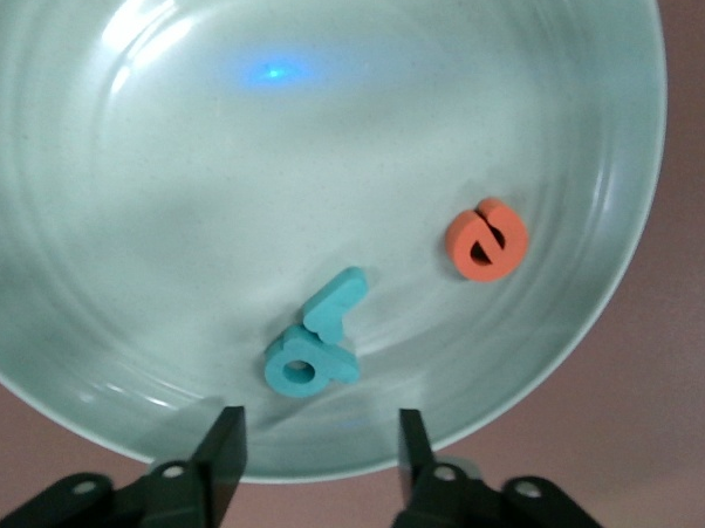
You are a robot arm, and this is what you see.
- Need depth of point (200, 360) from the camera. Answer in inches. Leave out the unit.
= 6.4
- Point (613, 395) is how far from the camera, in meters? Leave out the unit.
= 0.200
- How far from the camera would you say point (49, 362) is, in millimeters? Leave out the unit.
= 140
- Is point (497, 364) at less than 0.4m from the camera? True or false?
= true
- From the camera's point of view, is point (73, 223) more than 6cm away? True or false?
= true
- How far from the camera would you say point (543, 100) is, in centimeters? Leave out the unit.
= 13.1
